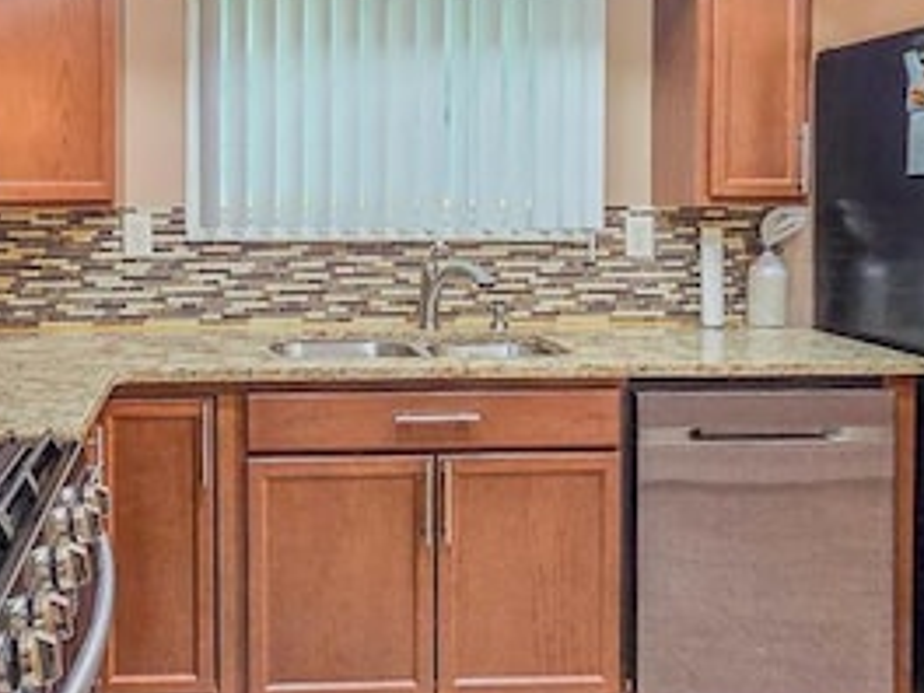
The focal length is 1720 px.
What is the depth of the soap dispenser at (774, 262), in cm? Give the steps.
Endpoints: (789, 204), (762, 328)
Real size: about 32.6 cm
Size in pixels = sqrt((789 - 762)^2 + (328 - 204)^2) = 127 px
Depth = focal length * real size / size in pixels = 1720 * 32.6 / 127 = 441.5 cm
